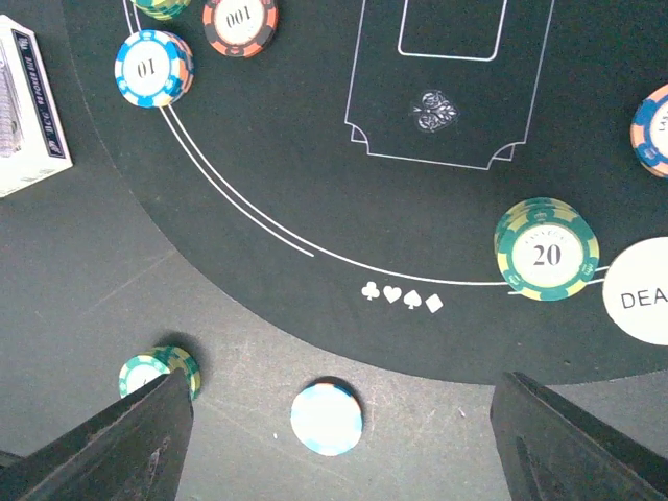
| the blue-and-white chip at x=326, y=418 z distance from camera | 22 centimeters |
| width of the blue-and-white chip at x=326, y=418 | 4 centimeters |
